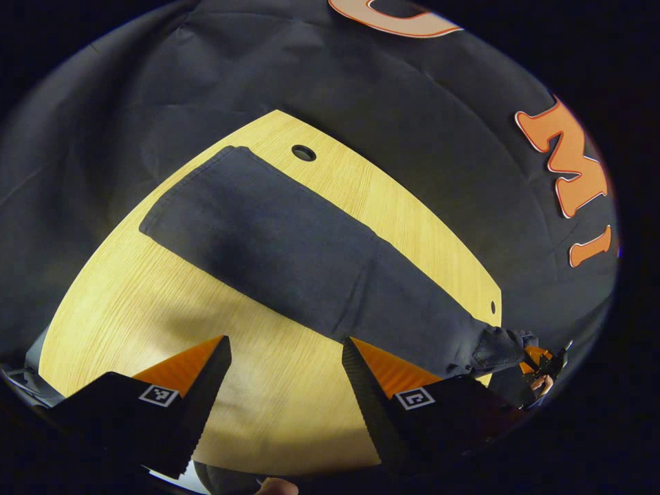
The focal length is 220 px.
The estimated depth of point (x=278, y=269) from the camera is 28.7 cm.
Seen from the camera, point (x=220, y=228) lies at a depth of 26.1 cm.
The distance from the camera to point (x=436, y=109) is 29.1 cm.
